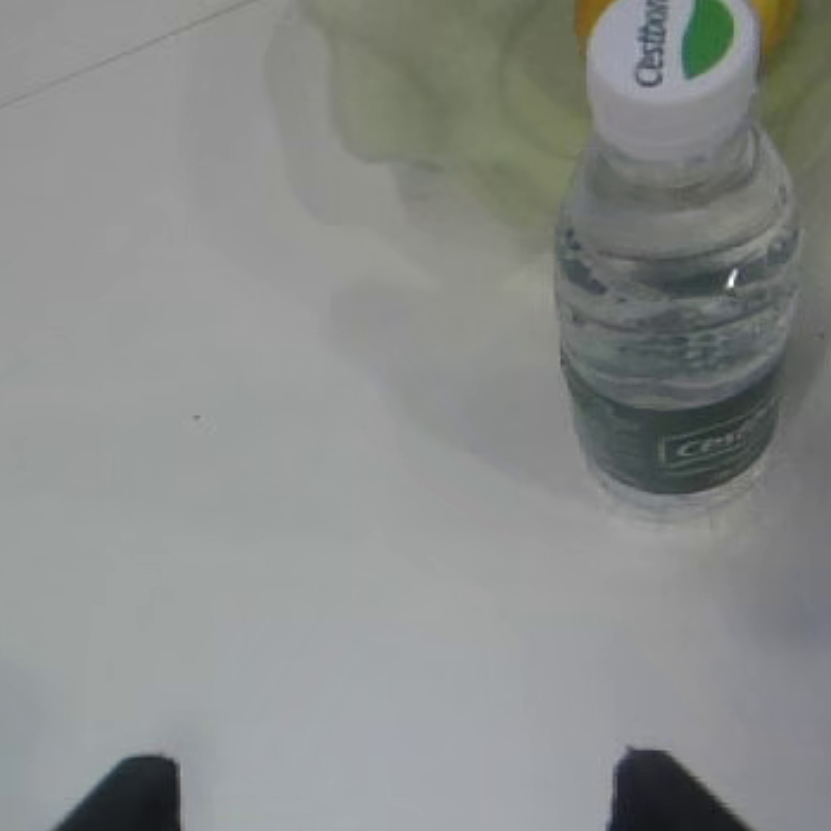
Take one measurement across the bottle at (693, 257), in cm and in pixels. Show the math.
Actual span: about 5.5 cm
Edge pixels: (556, 257), (798, 257)
Span in pixels = 798 - 556 = 242 px
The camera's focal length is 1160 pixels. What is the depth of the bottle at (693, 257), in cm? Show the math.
Distance = focal length * actual span / span in pixels = 1160 * 5.5 / 242 = 26.4 cm
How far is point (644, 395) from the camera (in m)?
0.298
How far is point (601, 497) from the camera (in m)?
0.384
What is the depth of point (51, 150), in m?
0.507
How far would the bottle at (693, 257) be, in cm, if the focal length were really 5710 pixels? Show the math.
Distance = focal length * actual span / span in pixels = 5710 * 5.5 / 242 = 129.8 cm
